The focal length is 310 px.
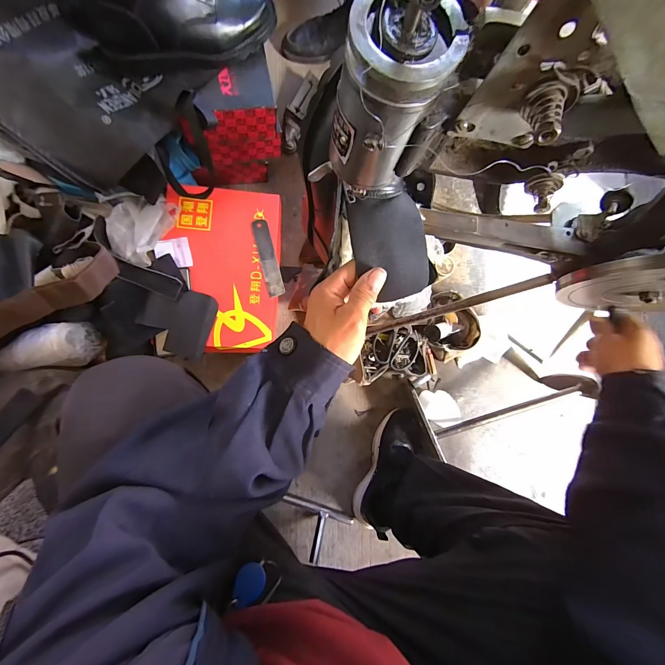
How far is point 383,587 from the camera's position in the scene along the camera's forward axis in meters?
0.39

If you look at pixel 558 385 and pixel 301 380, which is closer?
pixel 301 380

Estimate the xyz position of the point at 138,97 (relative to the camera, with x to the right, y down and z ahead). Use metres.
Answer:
(-0.311, -0.378, 0.493)

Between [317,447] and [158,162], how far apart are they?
25.14 inches

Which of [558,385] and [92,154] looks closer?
[92,154]

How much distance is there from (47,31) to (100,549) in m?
0.66

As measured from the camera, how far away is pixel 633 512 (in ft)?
0.96

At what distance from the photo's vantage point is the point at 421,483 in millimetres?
600

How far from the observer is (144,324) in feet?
1.85

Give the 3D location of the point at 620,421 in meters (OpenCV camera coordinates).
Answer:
(0.308, 0.095, 0.339)

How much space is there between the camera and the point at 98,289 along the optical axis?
20.09 inches

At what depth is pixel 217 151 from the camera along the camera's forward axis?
63.4cm

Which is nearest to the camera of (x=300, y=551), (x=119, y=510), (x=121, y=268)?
(x=119, y=510)

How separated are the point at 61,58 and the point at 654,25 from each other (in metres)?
0.66

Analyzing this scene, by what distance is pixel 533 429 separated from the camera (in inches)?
31.72

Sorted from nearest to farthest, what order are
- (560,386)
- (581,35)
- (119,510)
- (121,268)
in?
(581,35)
(119,510)
(121,268)
(560,386)

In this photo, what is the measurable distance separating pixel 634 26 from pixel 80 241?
2.163 feet

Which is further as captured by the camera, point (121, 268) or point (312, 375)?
point (121, 268)

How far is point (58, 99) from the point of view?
0.42 meters

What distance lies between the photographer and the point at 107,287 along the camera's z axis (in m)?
0.53

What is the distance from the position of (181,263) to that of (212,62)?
13.24 inches

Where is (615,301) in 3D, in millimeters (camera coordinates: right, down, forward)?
(364, -40, 405)

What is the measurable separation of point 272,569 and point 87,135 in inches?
24.97
